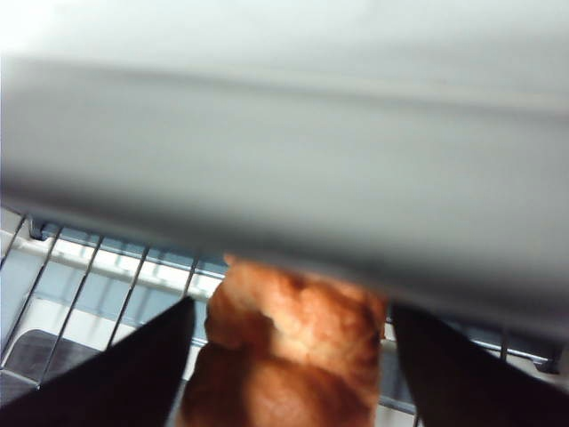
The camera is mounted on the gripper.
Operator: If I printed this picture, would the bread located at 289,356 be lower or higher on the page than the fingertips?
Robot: lower
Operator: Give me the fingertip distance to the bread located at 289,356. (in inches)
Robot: 1.0 in
